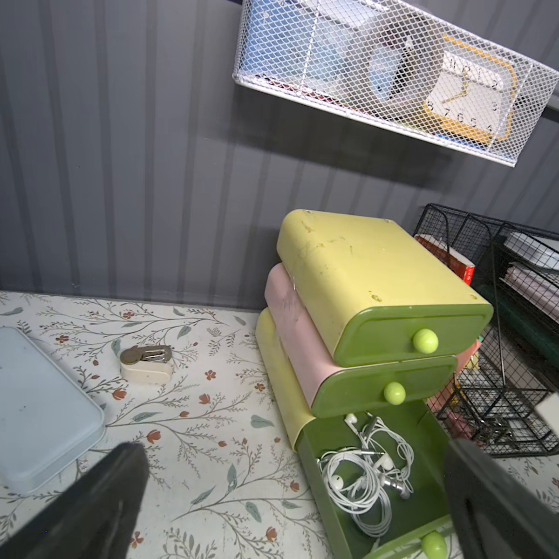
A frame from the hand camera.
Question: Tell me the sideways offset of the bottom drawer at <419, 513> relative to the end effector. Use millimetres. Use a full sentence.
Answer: The left/right gap between the gripper fingers and the bottom drawer at <419, 513> measures 151 millimetres right.

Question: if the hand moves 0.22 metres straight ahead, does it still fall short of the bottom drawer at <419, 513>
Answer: no

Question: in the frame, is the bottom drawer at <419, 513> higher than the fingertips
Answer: No.

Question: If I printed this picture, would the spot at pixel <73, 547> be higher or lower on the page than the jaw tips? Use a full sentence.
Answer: The spot at pixel <73, 547> is lower in the picture.

